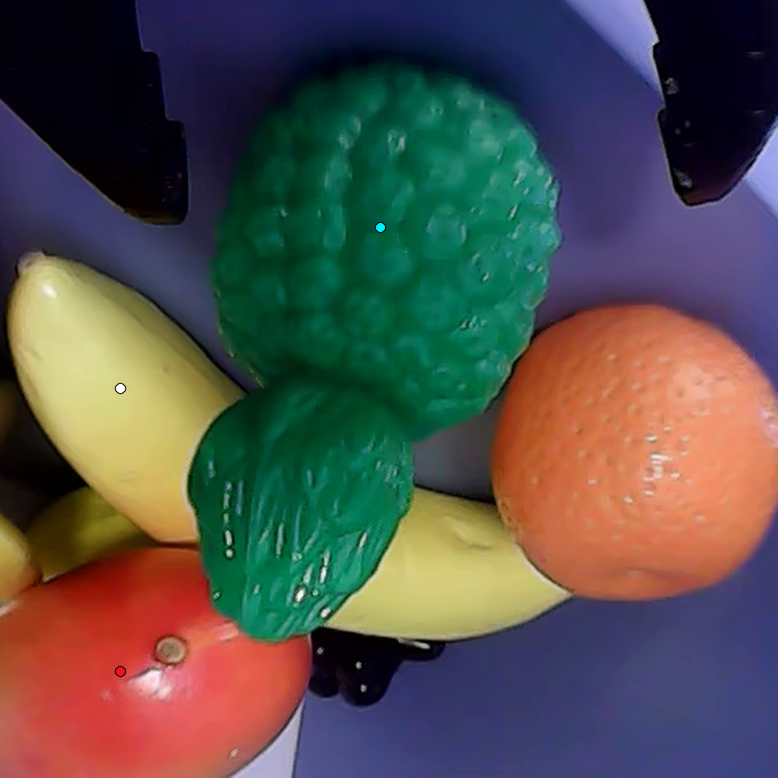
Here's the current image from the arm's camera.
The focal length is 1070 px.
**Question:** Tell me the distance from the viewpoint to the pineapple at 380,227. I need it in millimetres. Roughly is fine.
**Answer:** about 115 millimeters

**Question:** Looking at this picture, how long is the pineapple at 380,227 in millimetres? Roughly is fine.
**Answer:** about 69 millimeters

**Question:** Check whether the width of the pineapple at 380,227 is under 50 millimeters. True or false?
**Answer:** true

